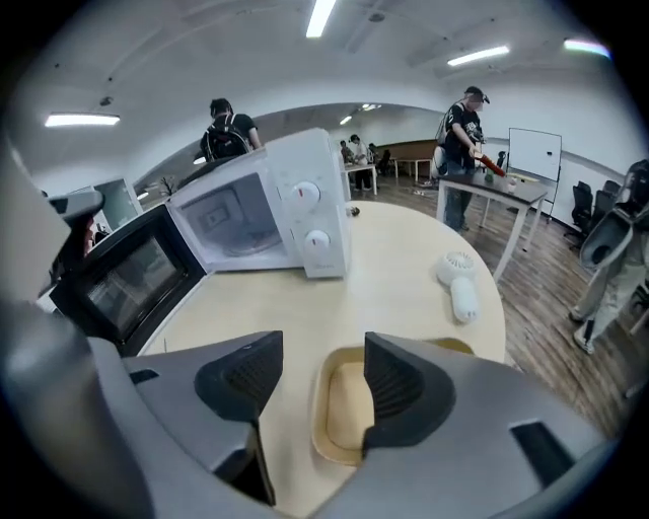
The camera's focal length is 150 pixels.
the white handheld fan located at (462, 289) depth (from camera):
19.0 centimeters.
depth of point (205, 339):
24.6 centimeters.
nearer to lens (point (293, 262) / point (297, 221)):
Point (297, 221).
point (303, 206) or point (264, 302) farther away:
Point (264, 302).
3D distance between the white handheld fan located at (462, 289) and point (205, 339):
48.1 centimeters.
